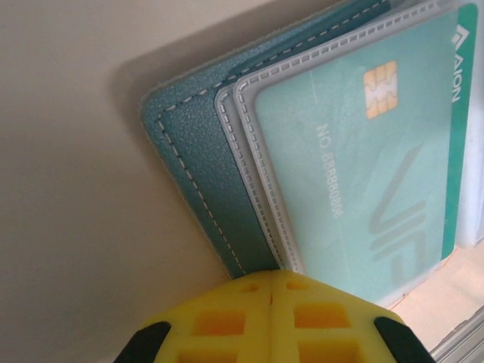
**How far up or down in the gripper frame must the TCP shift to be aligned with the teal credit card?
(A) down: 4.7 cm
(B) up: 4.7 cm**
B

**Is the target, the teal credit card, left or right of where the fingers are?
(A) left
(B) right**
B

